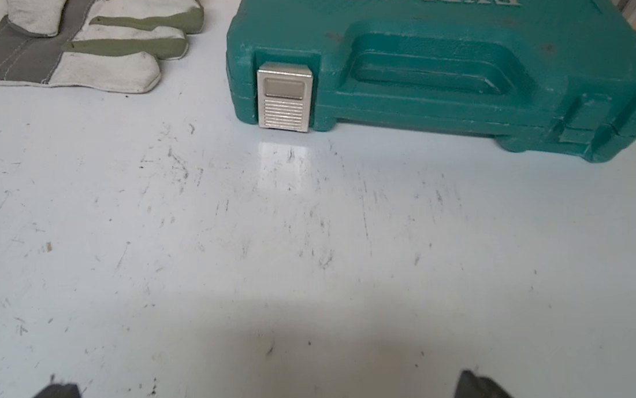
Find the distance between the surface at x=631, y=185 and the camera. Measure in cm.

around 25.7 cm

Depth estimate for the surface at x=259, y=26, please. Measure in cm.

around 22.4 cm

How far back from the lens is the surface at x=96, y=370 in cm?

around 15.4 cm

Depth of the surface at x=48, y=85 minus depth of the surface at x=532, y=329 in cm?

around 5.6 cm

